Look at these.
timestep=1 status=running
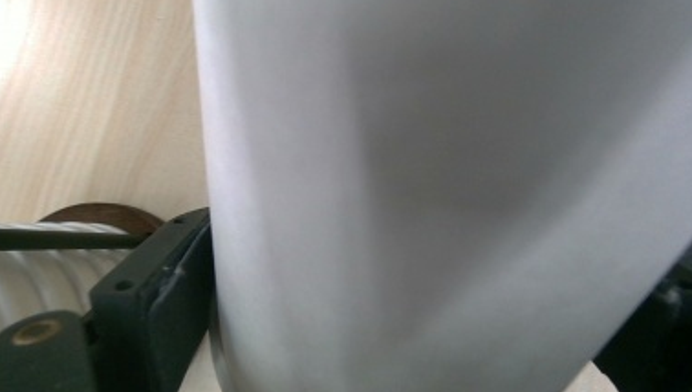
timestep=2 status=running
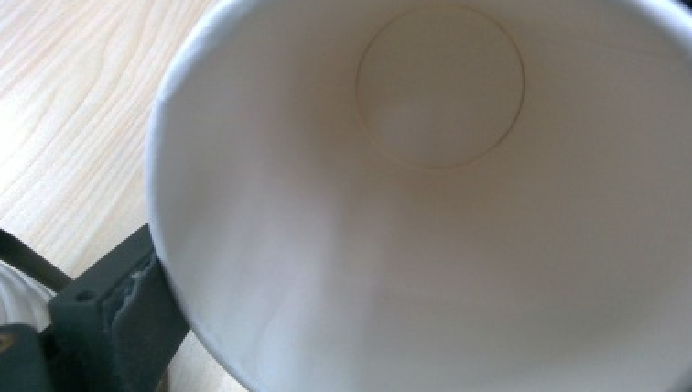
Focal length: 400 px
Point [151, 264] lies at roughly 71 millimetres from the camera.
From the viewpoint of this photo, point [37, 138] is 255 millimetres away.
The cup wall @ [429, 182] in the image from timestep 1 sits 47 millimetres from the camera.
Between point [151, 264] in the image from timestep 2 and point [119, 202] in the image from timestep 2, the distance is 201 millimetres.
